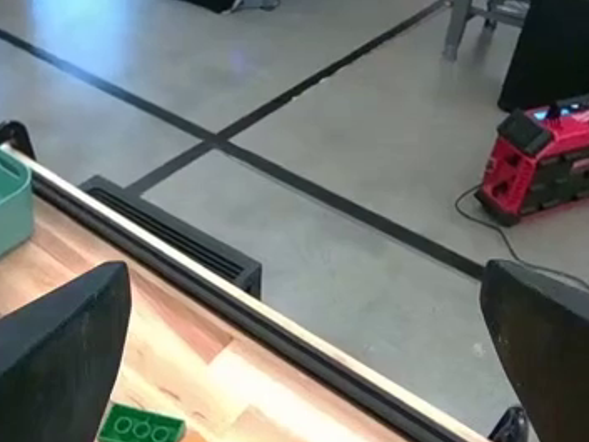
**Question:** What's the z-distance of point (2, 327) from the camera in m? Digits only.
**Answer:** 0.07

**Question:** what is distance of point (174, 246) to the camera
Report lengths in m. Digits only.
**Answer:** 1.06

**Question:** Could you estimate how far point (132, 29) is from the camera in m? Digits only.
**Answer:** 3.04

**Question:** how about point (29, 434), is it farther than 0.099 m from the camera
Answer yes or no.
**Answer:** no

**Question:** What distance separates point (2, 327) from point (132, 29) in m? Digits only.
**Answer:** 3.29

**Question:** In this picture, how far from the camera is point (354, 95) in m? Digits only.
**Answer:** 2.59

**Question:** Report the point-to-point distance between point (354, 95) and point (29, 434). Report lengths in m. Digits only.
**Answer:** 2.61

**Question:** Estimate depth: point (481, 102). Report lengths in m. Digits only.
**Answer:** 2.60

